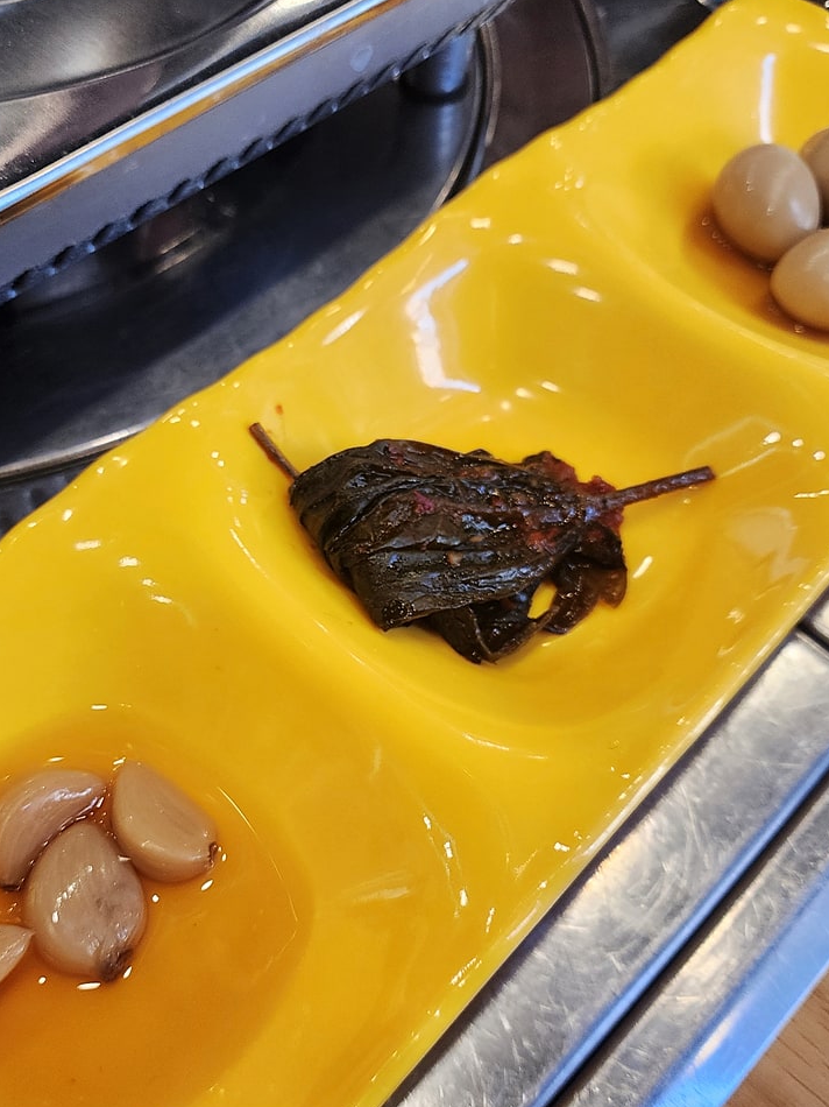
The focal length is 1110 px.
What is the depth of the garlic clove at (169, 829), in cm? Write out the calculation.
Edges: (116, 771), (211, 867)
Actual size ~ 2.4 cm
Size in pixels = sqrt((211 - 116)**2 + (867 - 771)**2) = 135 px
Distance from the camera = focal length * actual size / size in pixels = 1110 * 2.4 / 135 = 19.7 cm
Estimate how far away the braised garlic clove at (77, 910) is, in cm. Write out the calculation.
Edges: (86, 819), (86, 980)
Actual size ~ 2.7 cm
Size in pixels = 980 - 819 = 161 px
Distance from the camera = focal length * actual size / size in pixels = 1110 * 2.7 / 161 = 18.6 cm
